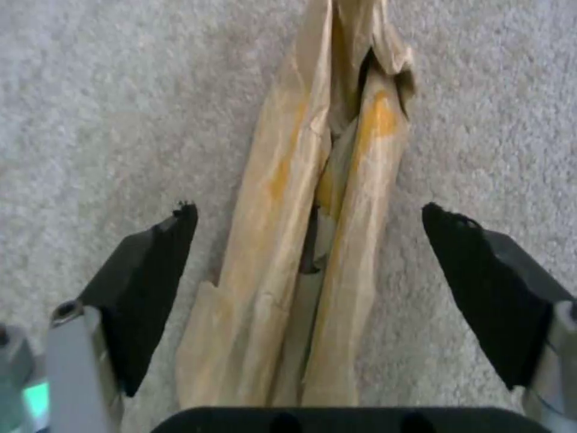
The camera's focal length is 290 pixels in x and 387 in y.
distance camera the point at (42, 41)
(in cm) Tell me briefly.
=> Looks like 16.6 cm.
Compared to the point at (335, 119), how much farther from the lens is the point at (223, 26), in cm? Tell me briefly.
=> Around 4.6 cm, I think.
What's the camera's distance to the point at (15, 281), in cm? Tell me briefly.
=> About 14.6 cm.
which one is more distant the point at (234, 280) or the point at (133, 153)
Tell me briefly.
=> I'd go with the point at (133, 153).
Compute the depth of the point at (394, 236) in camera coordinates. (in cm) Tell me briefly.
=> 15.7 cm or so.
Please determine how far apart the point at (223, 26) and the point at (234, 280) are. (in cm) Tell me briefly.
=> About 11.6 cm, straight-line.
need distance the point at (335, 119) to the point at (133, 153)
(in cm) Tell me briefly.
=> Just about 11.0 cm.
